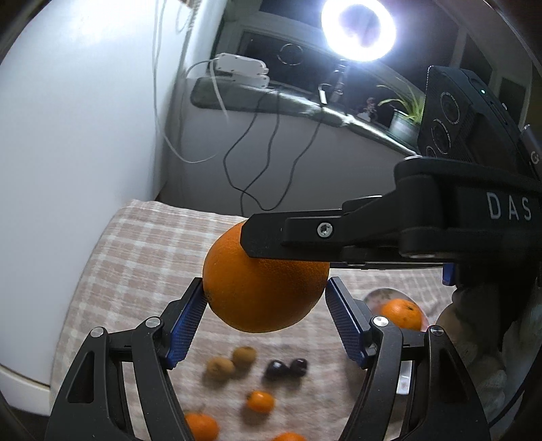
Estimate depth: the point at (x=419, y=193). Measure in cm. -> Around 3.3 cm
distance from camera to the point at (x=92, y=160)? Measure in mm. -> Around 203 mm
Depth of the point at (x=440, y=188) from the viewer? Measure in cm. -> Around 3.2 cm
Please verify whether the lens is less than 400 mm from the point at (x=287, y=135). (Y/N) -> N
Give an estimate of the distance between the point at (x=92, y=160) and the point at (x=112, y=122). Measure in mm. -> Around 69 mm
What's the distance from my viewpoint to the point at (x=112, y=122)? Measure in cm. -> Around 22.2 cm
